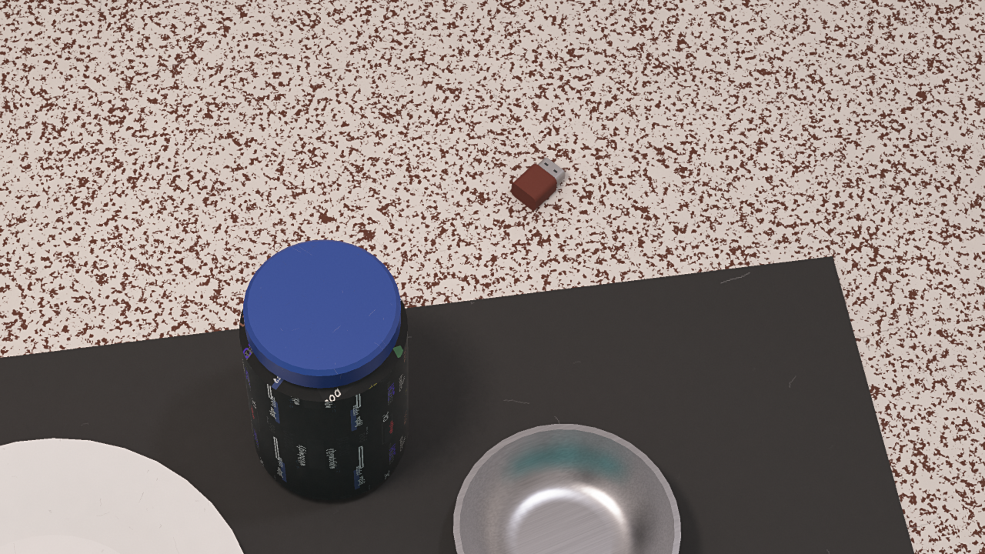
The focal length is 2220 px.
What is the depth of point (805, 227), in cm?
115.2
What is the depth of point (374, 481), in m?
1.056
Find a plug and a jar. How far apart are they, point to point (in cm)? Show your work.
Plug: at (537, 183), depth ~ 114.6 cm
Jar: at (326, 368), depth ~ 95.6 cm
Offset across the image ~ 12.9 cm
Depth offset = 114.6 - 95.6 = 19.0 cm
Straight-line distance = sqrt(offset across the image**2 + depth offset**2) = sqrt(12.9**2 + 19.0**2) = 23.0 cm
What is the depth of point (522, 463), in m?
1.061
